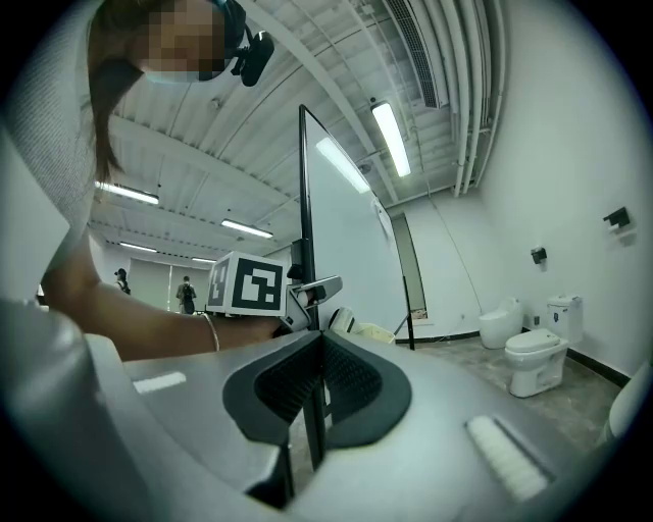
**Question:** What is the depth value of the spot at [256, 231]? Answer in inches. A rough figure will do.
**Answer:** 112 in

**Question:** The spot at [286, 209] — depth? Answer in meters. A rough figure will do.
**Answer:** 2.83 m

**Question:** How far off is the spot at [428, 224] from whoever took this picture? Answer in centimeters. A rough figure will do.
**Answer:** 239 cm

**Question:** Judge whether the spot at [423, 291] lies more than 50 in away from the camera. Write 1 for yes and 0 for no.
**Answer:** 1

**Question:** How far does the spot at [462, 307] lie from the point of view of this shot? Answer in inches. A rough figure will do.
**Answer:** 72 in

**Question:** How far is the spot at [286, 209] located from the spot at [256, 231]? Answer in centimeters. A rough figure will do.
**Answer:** 73 cm

